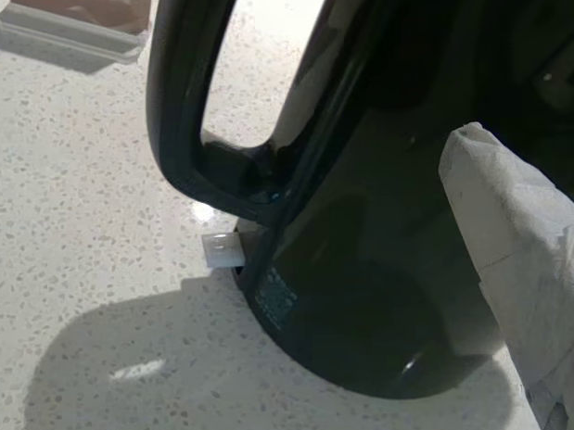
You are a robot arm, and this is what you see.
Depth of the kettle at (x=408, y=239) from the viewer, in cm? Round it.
21
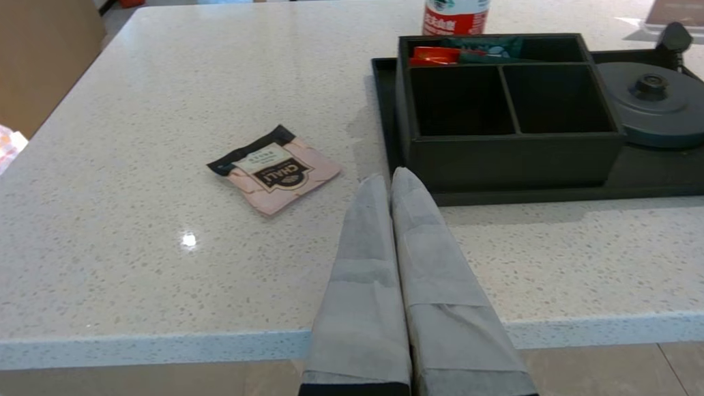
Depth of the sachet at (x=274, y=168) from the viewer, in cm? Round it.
40
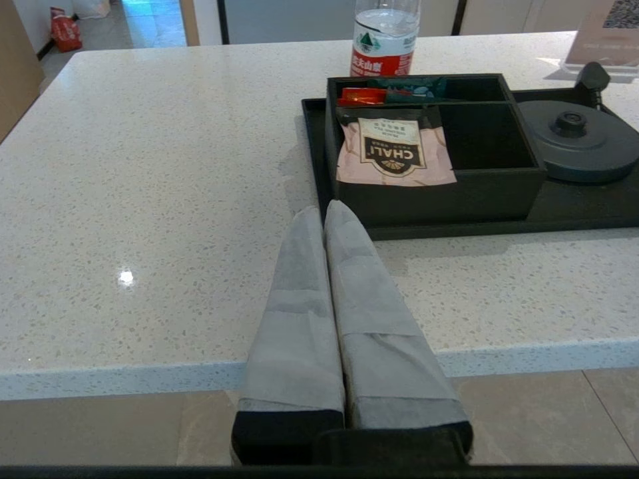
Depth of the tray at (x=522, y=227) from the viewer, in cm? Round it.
38
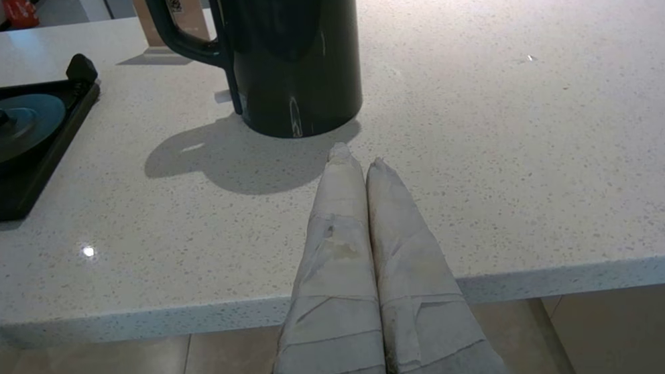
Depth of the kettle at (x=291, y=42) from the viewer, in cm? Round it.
39
